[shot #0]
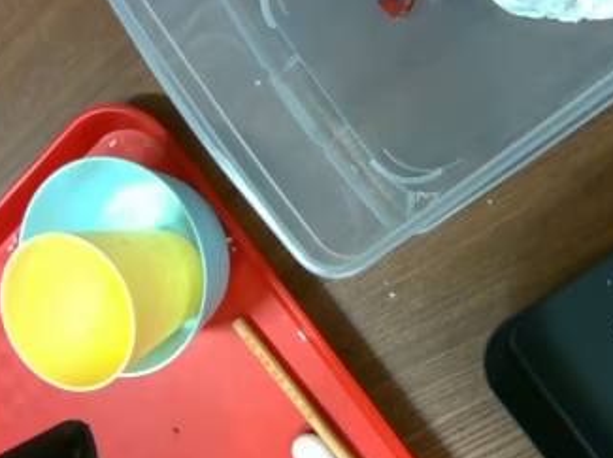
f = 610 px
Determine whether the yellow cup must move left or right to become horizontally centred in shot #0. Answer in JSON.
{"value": "right"}
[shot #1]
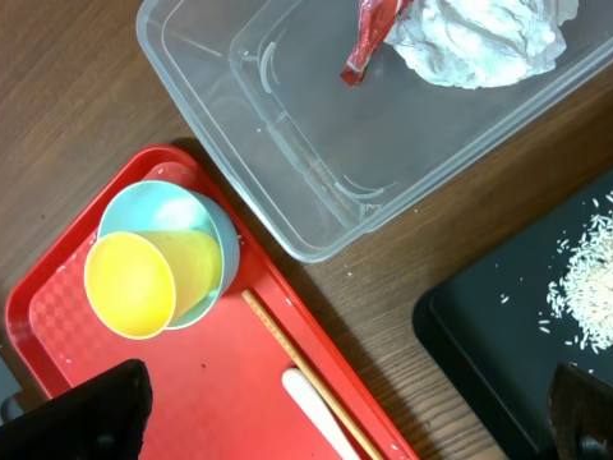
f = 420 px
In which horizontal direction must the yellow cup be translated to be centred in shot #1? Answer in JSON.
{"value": "right"}
